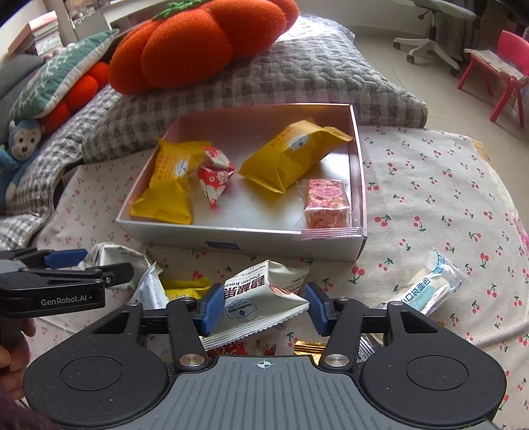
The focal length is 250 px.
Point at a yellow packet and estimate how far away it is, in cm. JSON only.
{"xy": [300, 147], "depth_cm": 24.8}
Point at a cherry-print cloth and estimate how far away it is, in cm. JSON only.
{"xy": [434, 193], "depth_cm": 23.6}
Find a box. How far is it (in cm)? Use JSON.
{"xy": [250, 220], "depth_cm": 26.1}
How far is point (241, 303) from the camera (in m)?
0.126
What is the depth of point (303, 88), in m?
0.307
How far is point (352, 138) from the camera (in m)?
0.255
